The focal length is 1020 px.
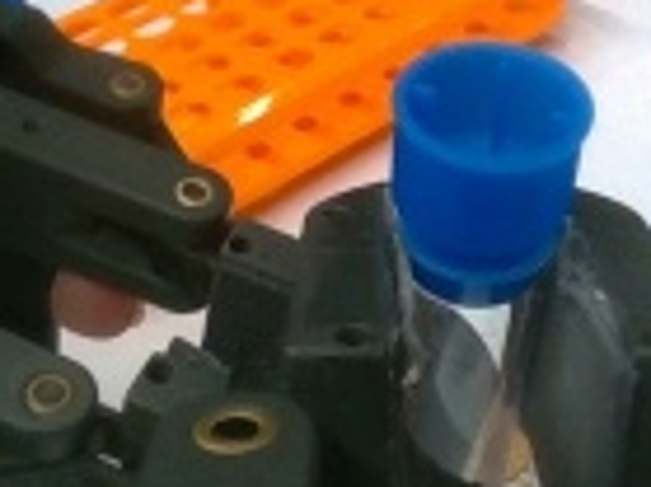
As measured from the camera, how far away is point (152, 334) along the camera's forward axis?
0.349 meters

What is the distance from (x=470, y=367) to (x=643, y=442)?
0.016 metres

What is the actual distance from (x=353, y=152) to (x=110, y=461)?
0.293 m

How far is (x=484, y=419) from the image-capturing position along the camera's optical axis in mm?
89

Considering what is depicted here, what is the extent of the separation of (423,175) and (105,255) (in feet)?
0.264

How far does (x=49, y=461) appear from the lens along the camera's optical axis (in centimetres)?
11.1

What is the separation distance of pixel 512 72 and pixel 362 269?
0.84 inches

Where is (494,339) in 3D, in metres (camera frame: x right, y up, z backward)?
(0.014, -0.008, -0.083)

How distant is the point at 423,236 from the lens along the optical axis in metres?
0.076

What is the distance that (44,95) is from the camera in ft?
0.480

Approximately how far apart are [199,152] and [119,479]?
23.5 centimetres

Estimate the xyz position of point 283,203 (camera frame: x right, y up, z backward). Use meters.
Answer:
(-0.015, 0.015, -0.385)

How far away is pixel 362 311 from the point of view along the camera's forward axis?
79 mm

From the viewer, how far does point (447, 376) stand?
84 millimetres

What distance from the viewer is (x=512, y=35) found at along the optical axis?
1.354 feet

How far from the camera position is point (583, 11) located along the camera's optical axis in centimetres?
45.2

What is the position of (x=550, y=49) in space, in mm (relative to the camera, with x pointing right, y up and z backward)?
(97, 84, -433)
